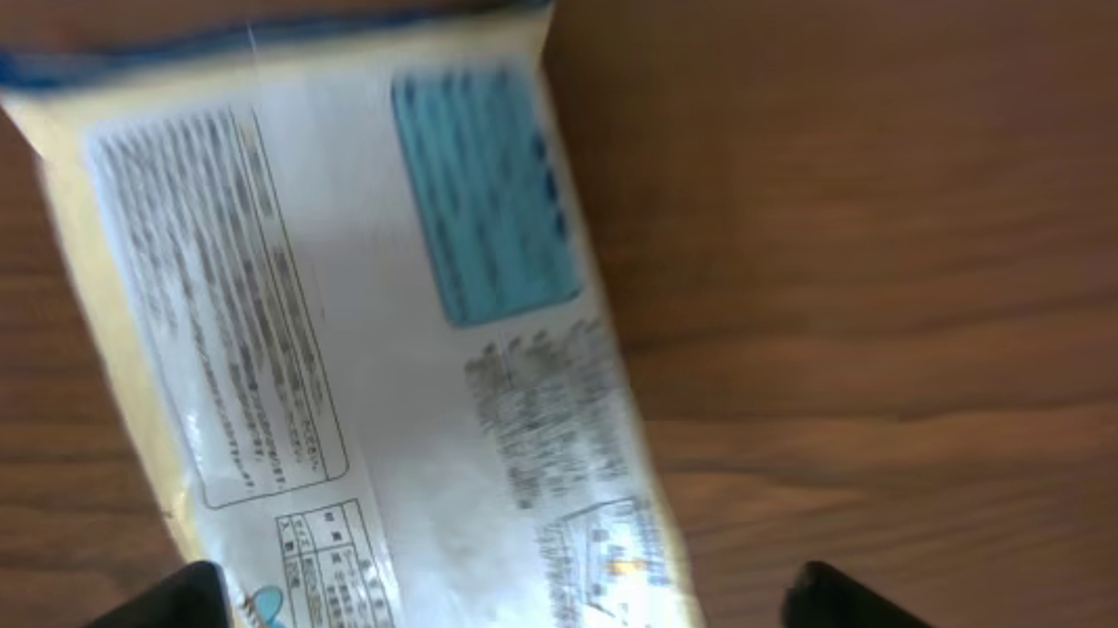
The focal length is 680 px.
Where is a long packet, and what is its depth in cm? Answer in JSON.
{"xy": [308, 174], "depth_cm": 14.4}
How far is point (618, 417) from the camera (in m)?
0.160
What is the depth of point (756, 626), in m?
0.187
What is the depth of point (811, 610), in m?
0.088
